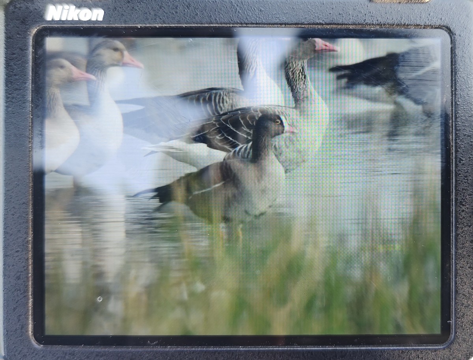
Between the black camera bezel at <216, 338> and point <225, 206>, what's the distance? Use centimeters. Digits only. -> 2.2
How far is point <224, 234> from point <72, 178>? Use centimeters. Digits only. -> 2.6
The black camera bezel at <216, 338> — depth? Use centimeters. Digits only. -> 6.1
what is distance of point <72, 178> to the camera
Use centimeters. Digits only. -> 6.0
